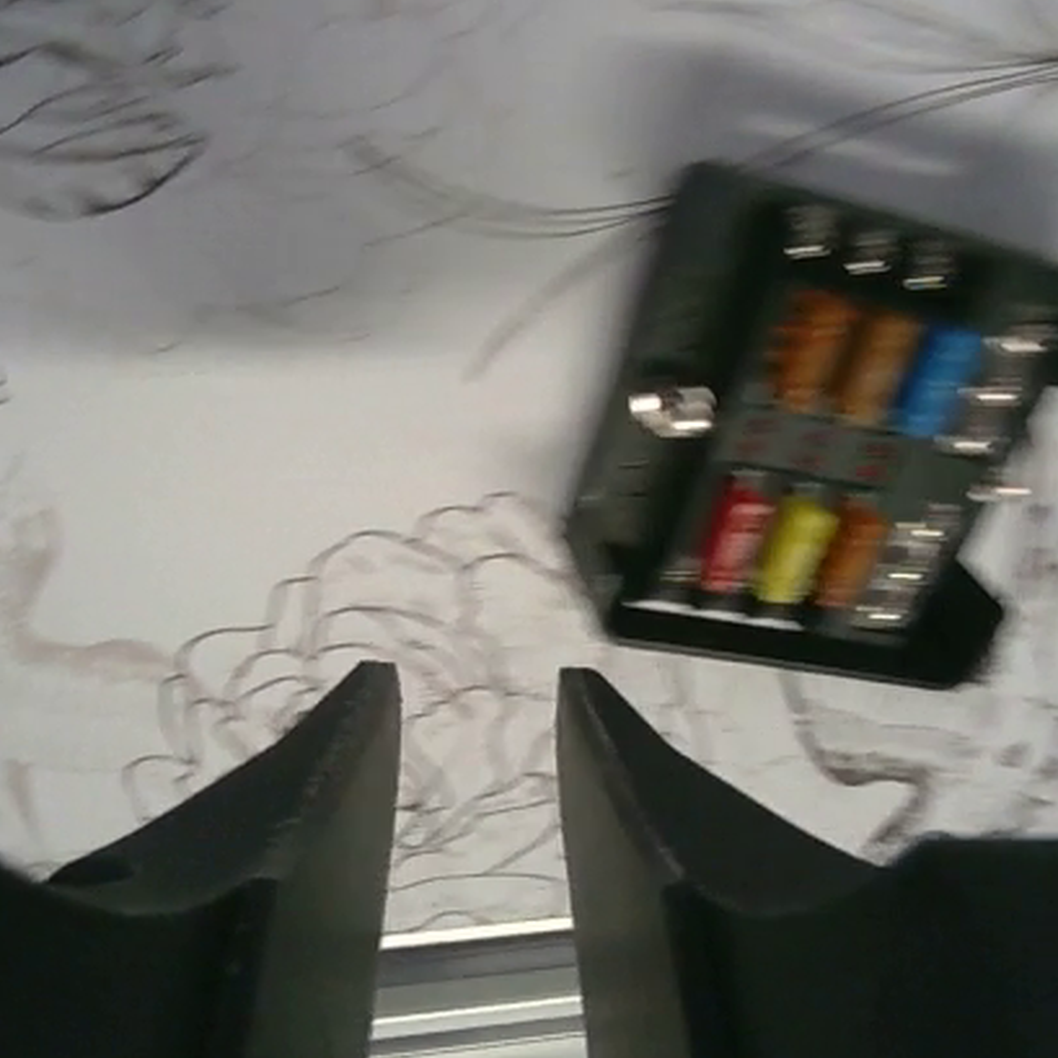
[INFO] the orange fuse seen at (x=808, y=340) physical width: 0.5 inches
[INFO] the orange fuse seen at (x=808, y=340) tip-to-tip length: 0.8 inches
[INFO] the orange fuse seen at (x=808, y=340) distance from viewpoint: 6.8 inches
